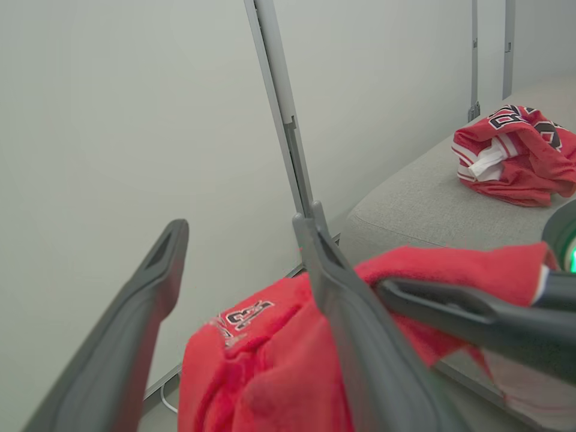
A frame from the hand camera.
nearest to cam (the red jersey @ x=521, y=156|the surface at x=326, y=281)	surface at x=326, y=281
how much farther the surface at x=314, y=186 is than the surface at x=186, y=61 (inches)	13.1
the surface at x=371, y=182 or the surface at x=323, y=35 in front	surface at x=323, y=35
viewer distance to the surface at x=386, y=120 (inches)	41.0
